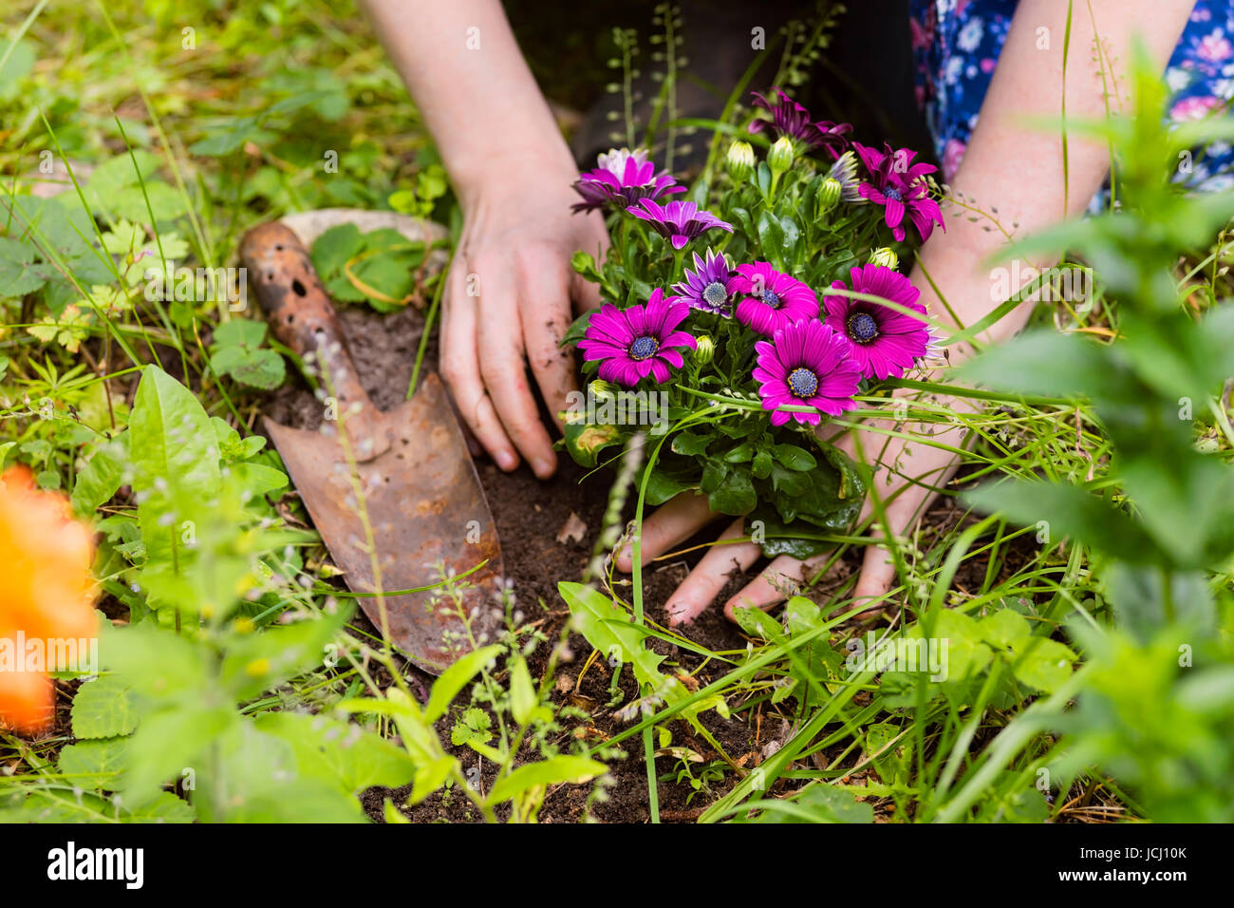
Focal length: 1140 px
Prompt: How far is the trowel handle from where the picture was taken in centimeters? Tell me briefly.
Response: Estimated at 60.2 cm.

Prompt: Along the camera's viewing axis, how much farther is point (719, 321) than point (249, 781) in centimeters? Tell me briefly.
Response: Around 12.0 cm, I think.

Prompt: please estimate depth for the rusty trowel
In centimeters, please. Tell me briefly.
Response: 56.8 cm.

Prompt: depth of point (892, 74)
In centimeters, please. Tell me briefly.
Response: Close to 74.1 cm.

Prompt: depth from camera for point (12, 728)
In centimeters, please. Tell me briefly.
Response: Close to 46.7 cm.

